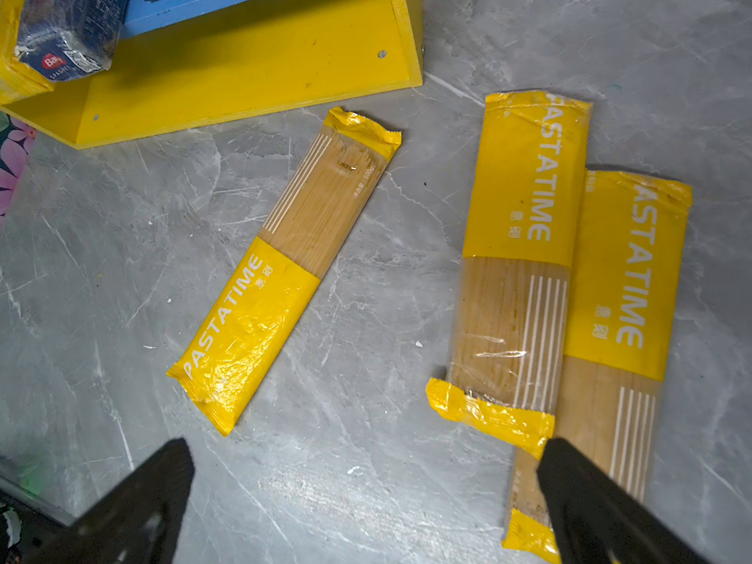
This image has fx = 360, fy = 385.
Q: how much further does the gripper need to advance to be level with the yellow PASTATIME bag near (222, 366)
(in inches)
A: ~7.8 inches
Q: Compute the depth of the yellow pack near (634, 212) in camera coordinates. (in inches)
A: ~10.3 inches
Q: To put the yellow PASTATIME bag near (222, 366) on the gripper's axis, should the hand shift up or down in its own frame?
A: down
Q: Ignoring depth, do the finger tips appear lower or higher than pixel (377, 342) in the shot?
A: lower
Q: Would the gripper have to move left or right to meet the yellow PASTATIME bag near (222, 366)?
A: left
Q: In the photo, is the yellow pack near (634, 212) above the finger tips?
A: yes
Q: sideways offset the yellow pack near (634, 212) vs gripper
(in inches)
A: right 7.9 inches
